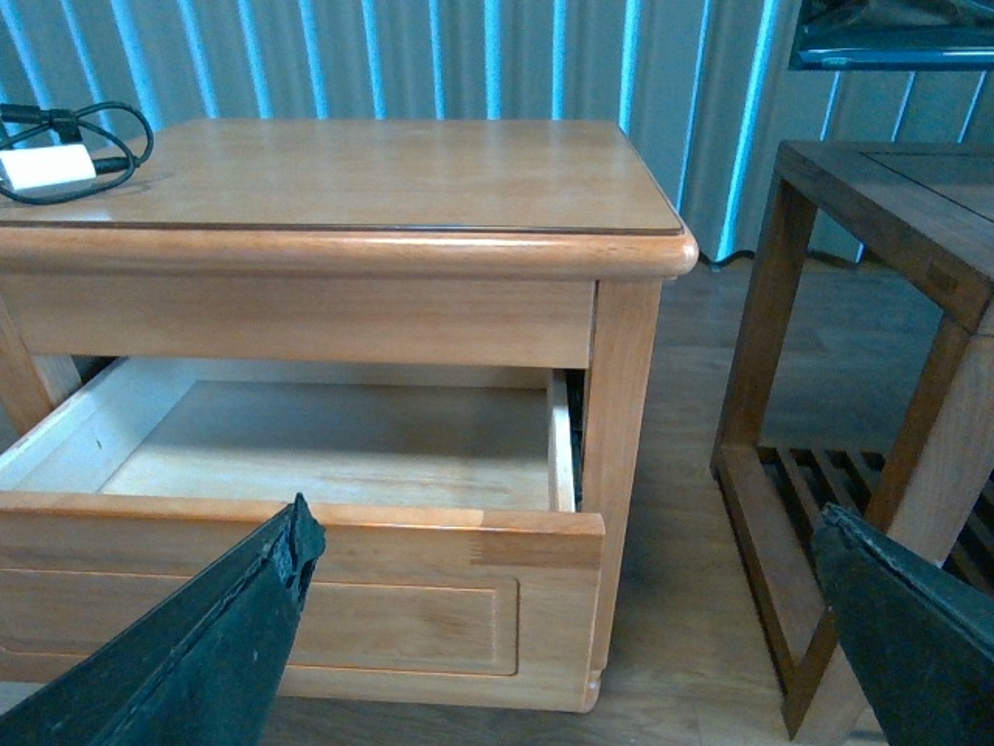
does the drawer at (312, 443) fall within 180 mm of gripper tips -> no
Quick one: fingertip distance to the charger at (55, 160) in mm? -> 426 mm
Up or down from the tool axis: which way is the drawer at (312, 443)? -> down
